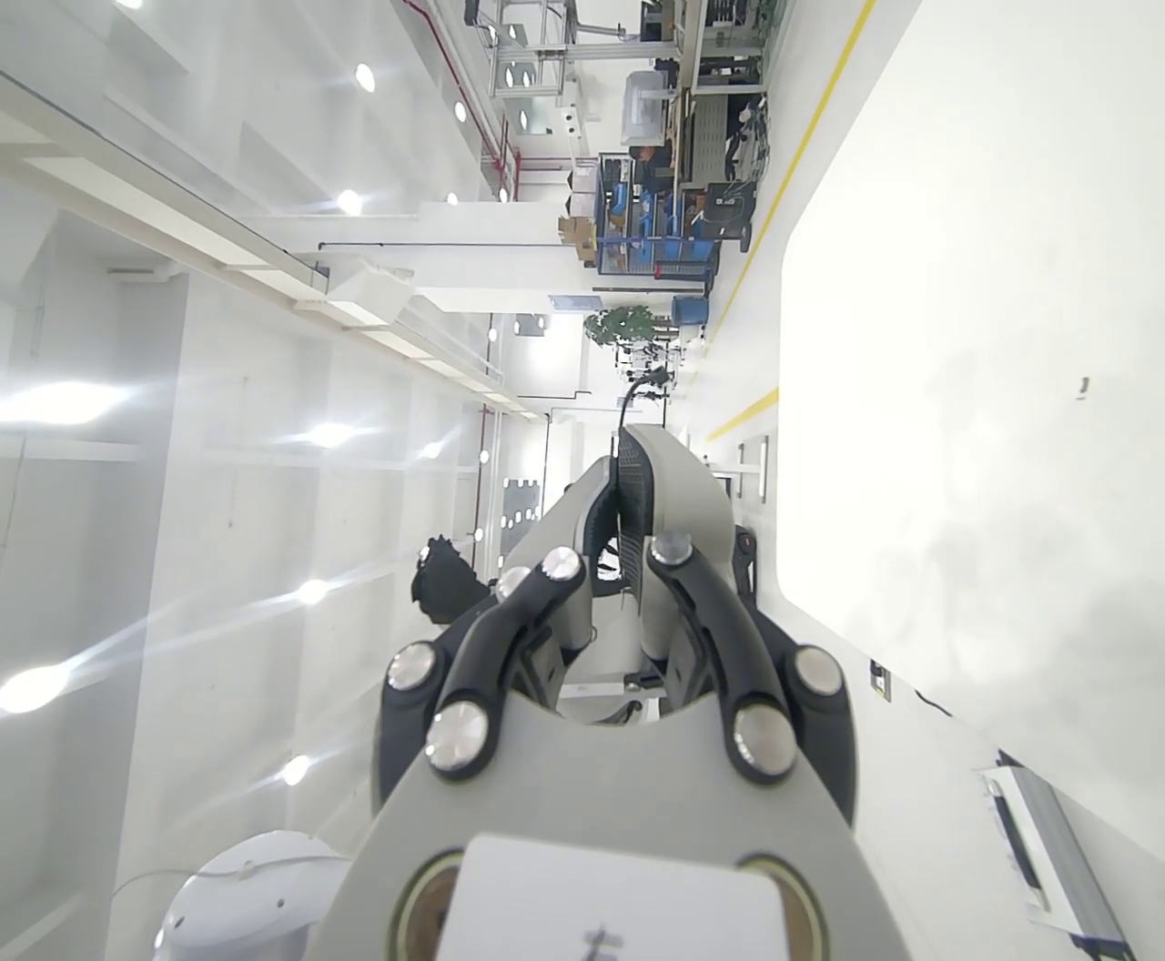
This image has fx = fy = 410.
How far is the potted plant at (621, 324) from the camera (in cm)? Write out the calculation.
Actual size ≈ 112.1 cm
Opposite edges: (584, 329), (656, 320)
Apparent size = √((656 - 584)² + (329 - 320)²) = 73 px
Distance from the camera = focal length · actual size / apparent size = 410 · 112.1 / 73 = 629.6 cm
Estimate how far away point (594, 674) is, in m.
0.19
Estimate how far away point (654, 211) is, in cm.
456.0
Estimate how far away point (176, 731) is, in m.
3.85
